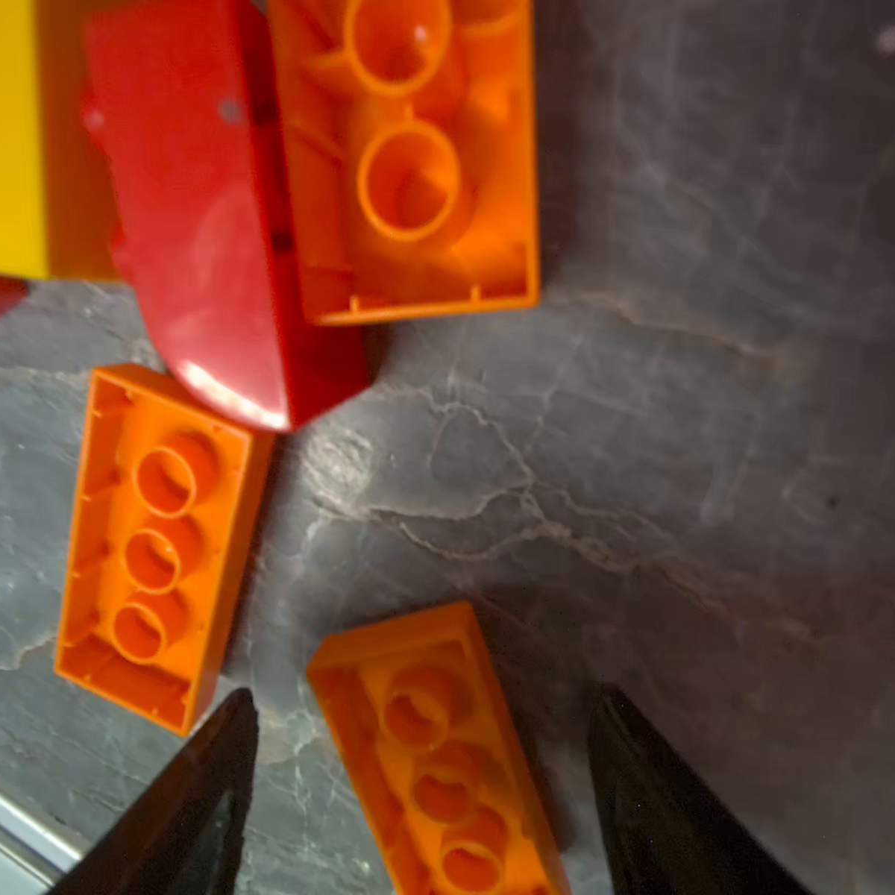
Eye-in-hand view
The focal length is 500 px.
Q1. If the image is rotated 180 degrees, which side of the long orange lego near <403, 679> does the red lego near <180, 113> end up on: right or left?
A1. Right

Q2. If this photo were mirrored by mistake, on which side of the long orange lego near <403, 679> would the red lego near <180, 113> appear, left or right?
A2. Right

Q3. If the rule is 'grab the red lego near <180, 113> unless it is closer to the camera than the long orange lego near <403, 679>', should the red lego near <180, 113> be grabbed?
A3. No

